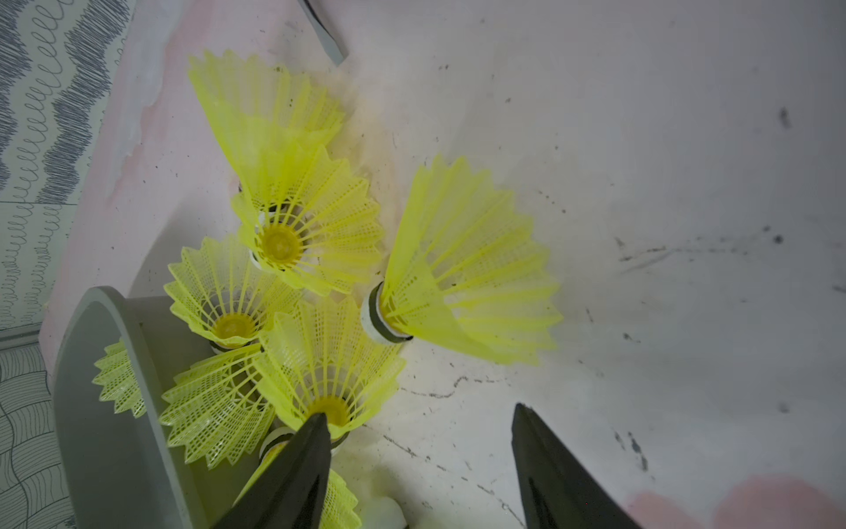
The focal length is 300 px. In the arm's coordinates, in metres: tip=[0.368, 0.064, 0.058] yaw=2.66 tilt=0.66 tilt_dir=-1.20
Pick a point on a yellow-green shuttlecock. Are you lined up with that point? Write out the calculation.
Yellow-green shuttlecock: pixel (116, 377)
Where the gripper would land if lowered straight down: (470, 376)
Gap right in the image ≈ -0.241 m
Gap up in the image ≈ -0.036 m
Image right, in the arm's axes = (cos(yaw), sin(yaw)) = (cos(2.66), sin(2.66)) = (-0.886, 0.463)
Image up, in the arm's axes = (-sin(yaw), cos(yaw)) = (-0.463, -0.886)
Move = gap right × image right + gap up × image up = -0.241 × (-0.886, 0.463) + (-0.036) × (-0.463, -0.886) = (0.230, -0.080) m
Target = tip + move = (0.368, 0.064) + (0.230, -0.080) = (0.598, -0.016) m
Length of the move = √(0.230² + (-0.080)²) = 0.244 m
Lined up (within 0.02 m)? 0.244 ≥ 0.02, so no
